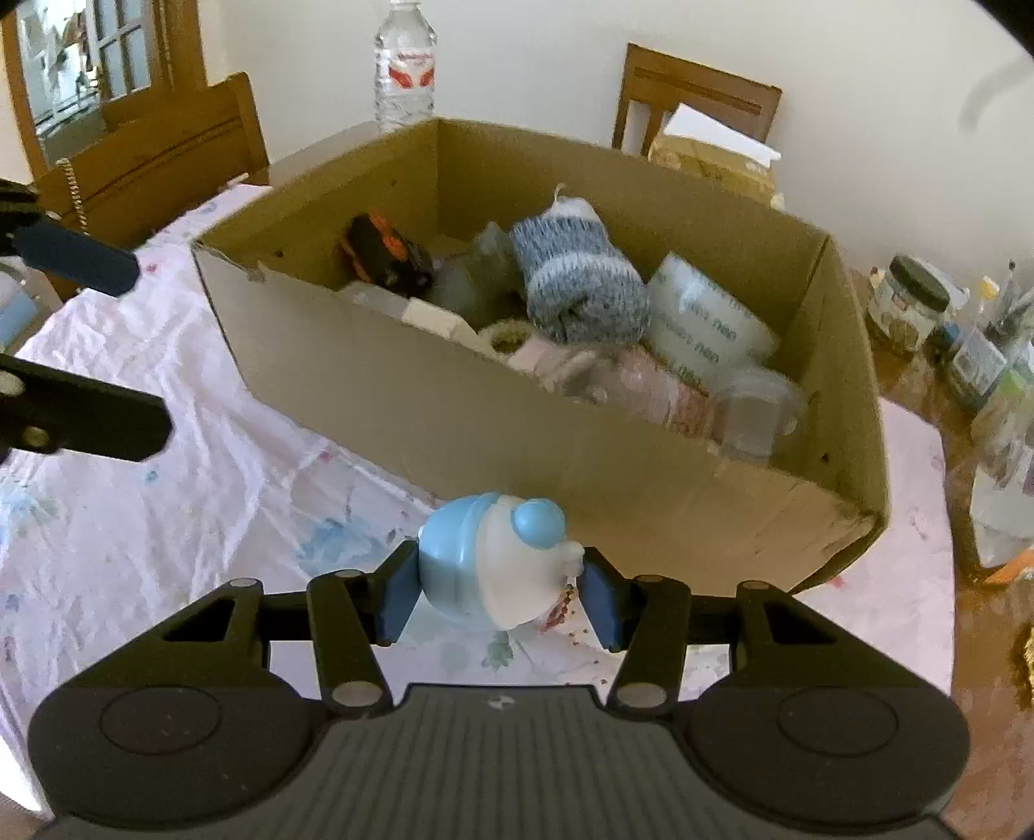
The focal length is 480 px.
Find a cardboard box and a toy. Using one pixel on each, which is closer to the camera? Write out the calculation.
Cardboard box: at (436, 412), depth: about 16.4 cm
Toy: at (497, 558), depth: about 13.0 cm
Depths: 13.0 < 16.4
Closer: toy
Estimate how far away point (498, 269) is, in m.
0.252
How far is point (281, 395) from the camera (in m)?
0.230
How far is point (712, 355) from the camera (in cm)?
22.3
